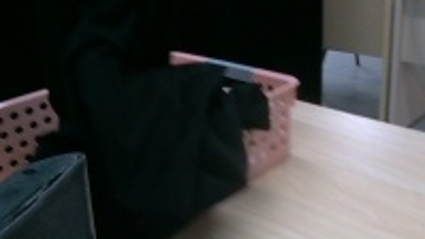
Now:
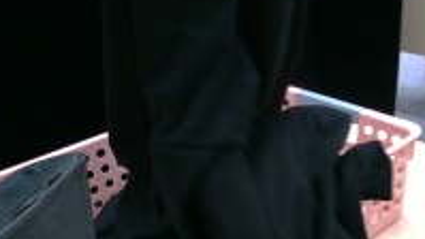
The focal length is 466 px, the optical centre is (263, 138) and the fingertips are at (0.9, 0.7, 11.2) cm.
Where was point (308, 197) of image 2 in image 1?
[177, 104]
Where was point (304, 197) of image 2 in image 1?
[172, 103]
